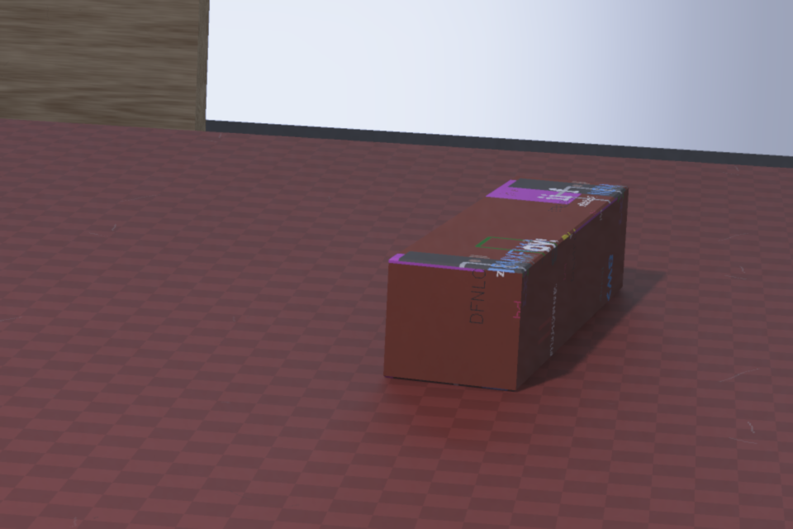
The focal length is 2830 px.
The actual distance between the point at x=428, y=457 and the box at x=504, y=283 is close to 0.098 m.
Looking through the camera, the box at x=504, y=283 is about 0.933 m away.
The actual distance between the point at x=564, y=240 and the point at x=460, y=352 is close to 0.074 m.
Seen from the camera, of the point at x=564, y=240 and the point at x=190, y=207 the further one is the point at x=190, y=207.
